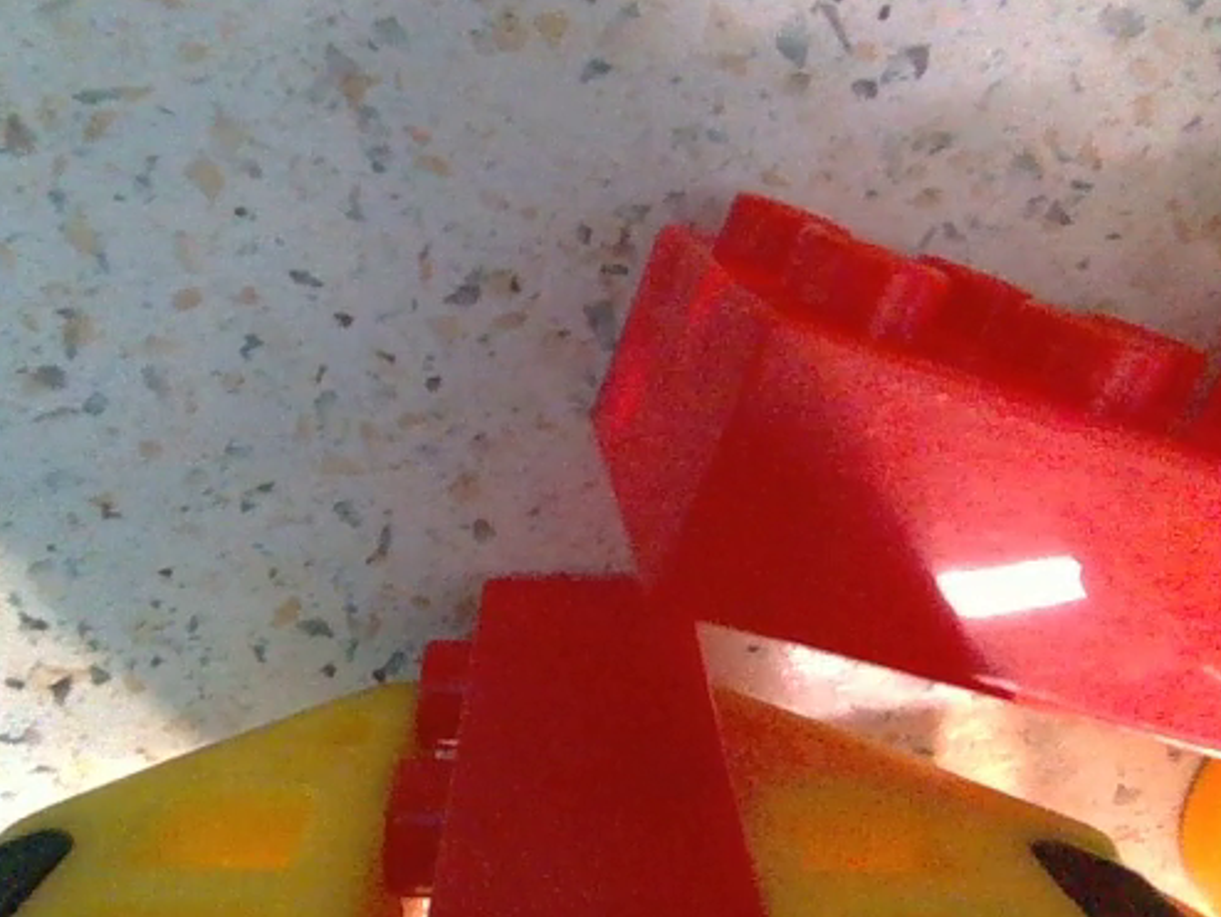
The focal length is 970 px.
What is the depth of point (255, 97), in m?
0.077
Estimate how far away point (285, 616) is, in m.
0.092
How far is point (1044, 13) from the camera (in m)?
0.078
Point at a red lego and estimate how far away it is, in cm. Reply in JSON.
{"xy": [886, 458], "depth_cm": 5.5}
